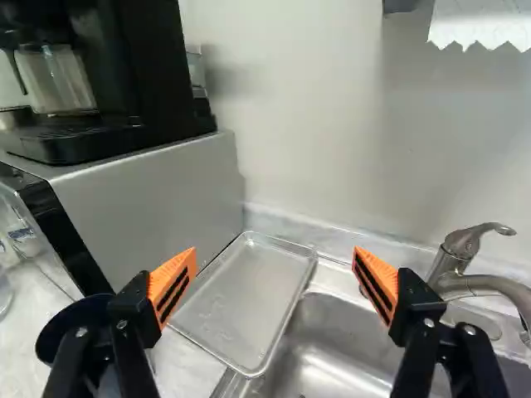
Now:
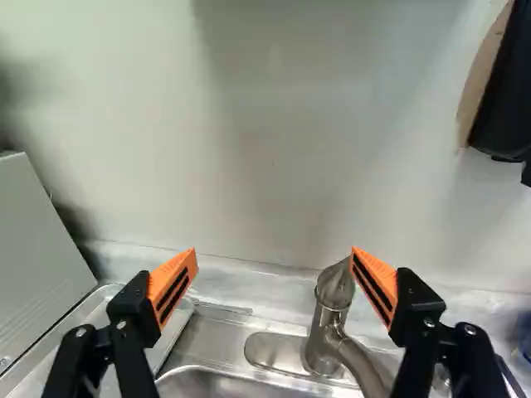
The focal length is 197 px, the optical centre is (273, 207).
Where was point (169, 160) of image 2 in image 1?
[324, 144]
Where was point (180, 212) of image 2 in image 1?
[318, 183]
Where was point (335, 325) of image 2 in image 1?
[456, 271]
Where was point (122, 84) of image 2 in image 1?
[307, 89]
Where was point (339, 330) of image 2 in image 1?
[460, 274]
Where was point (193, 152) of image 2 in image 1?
[346, 139]
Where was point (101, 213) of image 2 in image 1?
[253, 180]
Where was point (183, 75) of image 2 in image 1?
[358, 84]
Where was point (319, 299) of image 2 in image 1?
[447, 251]
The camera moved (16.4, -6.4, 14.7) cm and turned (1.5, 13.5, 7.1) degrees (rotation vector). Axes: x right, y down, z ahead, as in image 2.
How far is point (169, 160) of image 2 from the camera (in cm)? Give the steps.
Match in image 1: (324, 144)
Lens distortion: small
Without the rotation = (324, 144) rotated by (-1.5, -13.5, -7.1) degrees = (269, 148)
Shift in x = 269 - 169 = 100 px
Pixels from centre = 269 - 273 = -4 px
Depth = (focal length * move right - pixels from centre * move ahead) / shift = (197 * 16.4 - (-4) * 14.7) / 100 = (3230.8 - (-58.8)) / 100 = 3289.6 / 100 = 32.9 cm
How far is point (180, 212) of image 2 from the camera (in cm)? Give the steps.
Match in image 1: (318, 183)
Lens distortion: small
Without the rotation = (318, 183) rotated by (-1.5, -13.5, -7.1) degrees = (268, 186)
Shift in x = 268 - 180 = 88 px
Pixels from centre = 268 - 273 = -5 px
Depth = (focal length * move right - pixels from centre * move ahead) / shift = (197 * 16.4 - (-5) * 14.7) / 88 = (3230.8 - (-73.5)) / 88 = 3304.3 / 88 = 37.5 cm
